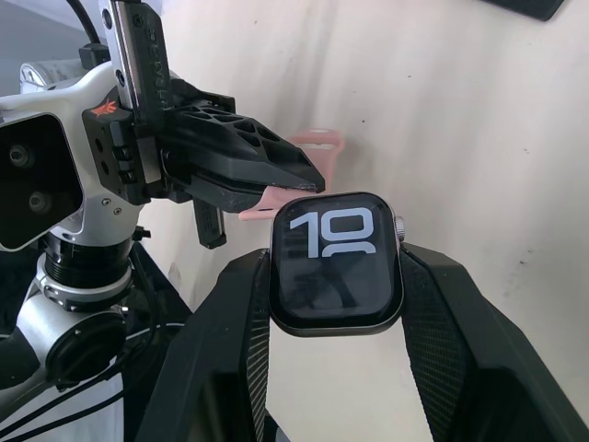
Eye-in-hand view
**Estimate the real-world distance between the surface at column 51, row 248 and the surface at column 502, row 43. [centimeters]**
About 28.1 centimeters, straight-line.

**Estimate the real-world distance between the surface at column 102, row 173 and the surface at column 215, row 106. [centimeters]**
About 5.4 centimeters, straight-line.

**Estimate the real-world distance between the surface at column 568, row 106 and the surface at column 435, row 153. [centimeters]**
About 5.4 centimeters, straight-line.

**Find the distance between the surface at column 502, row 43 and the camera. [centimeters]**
15.5 centimeters.

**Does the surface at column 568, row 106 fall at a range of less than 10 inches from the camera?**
yes

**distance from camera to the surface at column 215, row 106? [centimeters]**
That's 15.8 centimeters.

